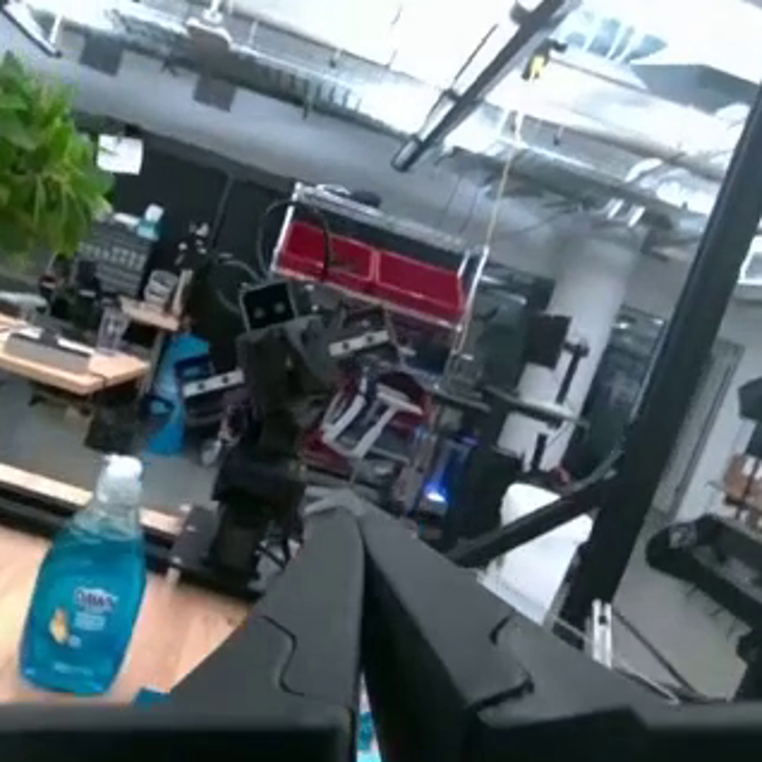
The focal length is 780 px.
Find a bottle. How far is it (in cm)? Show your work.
Pixel: (89, 585)
Edges: (43, 561), (143, 586)
Apparent size = √((143 − 43)² + (586 − 561)²) = 103 px
Physical size ≈ 6.9 cm
Distance = focal length × physical size ÷ apparent size = 780 × 6.9 ÷ 103 = 52.3 cm
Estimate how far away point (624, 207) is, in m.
4.951
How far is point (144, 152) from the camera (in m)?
4.954
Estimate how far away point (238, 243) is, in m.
4.977
